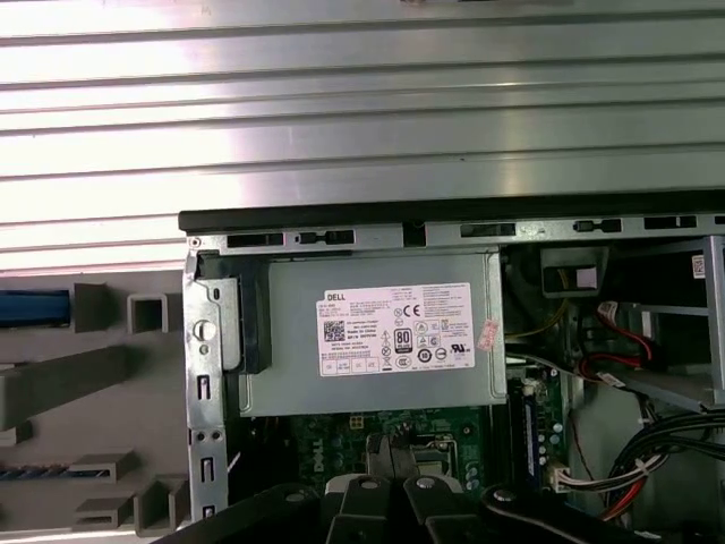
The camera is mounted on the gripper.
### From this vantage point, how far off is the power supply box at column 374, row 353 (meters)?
0.222 m.

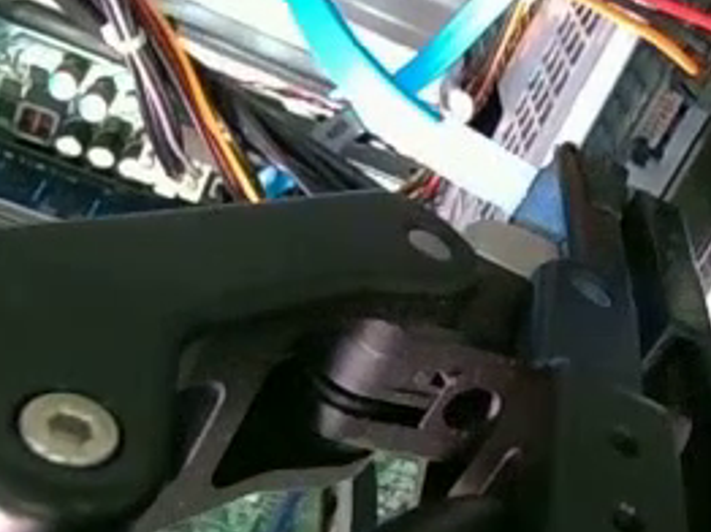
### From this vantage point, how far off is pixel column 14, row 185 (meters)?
0.315 m.

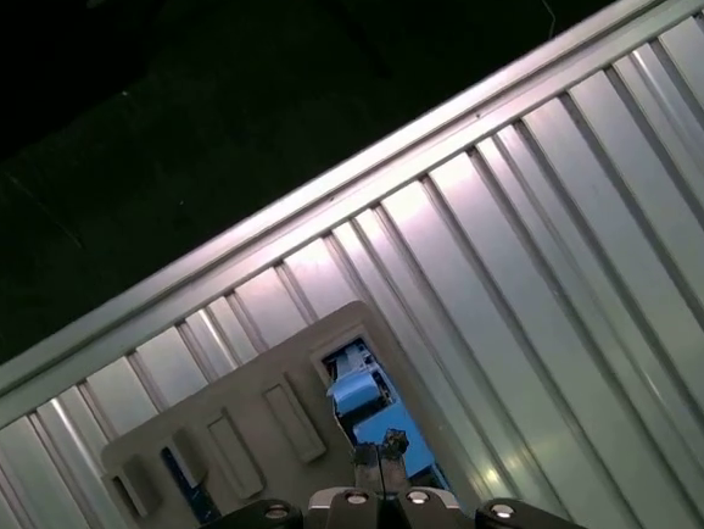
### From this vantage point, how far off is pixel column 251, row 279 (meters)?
0.334 m.

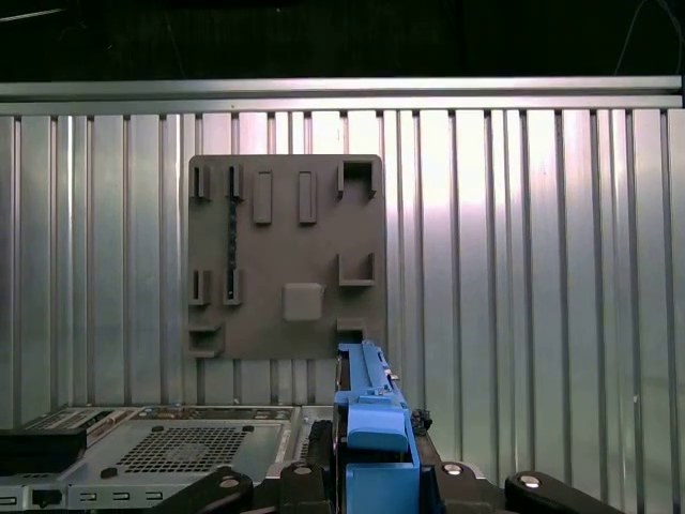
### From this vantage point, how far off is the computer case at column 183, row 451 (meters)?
0.332 m.

